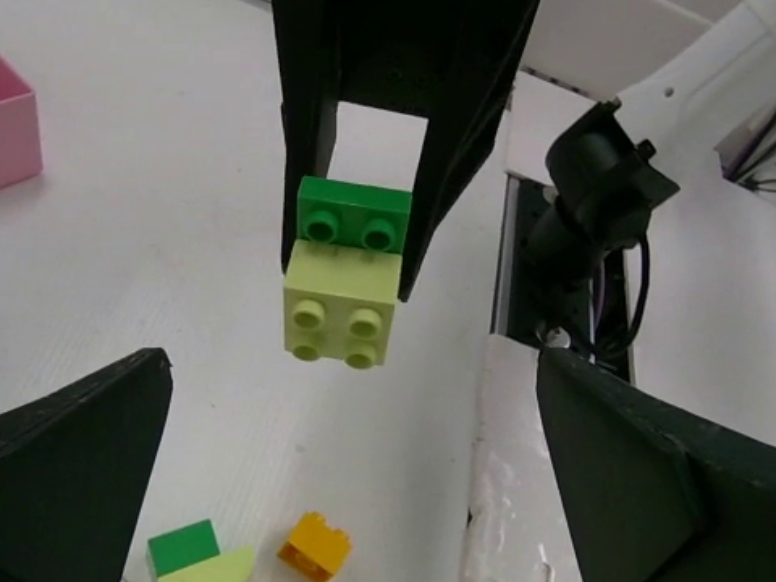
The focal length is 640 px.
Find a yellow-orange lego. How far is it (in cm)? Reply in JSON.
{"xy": [316, 548], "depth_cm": 33.4}
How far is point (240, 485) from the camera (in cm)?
36.9
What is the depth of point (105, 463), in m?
0.117
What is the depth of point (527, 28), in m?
0.184
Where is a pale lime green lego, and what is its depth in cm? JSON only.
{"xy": [338, 290], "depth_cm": 17.5}
